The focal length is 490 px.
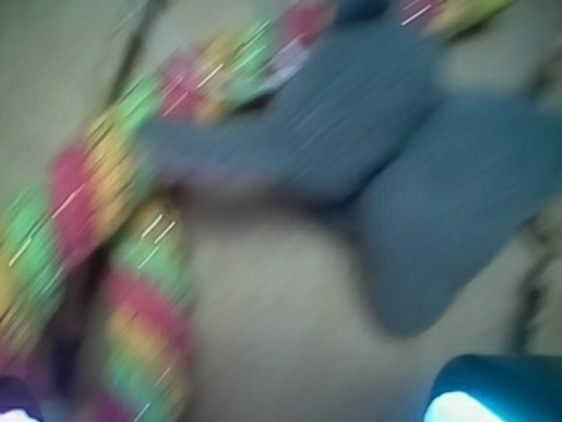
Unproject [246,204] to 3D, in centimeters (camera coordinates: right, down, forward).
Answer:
(-0.9, -0.2, 12.5)

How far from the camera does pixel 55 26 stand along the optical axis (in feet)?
0.406

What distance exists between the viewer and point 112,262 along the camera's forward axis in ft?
0.348

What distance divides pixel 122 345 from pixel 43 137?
0.187ft

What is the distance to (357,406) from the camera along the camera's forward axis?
0.120 metres

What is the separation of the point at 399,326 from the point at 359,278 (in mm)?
15

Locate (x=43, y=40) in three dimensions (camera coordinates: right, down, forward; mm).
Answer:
(-62, -45, 123)

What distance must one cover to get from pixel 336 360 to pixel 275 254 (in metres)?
0.030

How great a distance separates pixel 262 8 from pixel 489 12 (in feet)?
0.191

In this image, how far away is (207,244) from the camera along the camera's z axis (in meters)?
0.123

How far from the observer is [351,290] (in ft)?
0.405

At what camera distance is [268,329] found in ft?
0.399

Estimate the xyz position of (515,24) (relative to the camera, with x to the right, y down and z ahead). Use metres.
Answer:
(0.061, -0.048, 0.133)

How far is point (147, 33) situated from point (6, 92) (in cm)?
4.0

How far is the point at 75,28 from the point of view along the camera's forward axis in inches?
4.87

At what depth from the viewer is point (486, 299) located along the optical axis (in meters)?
0.125

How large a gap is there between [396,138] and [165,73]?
0.056 metres

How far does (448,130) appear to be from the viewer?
4.28 inches
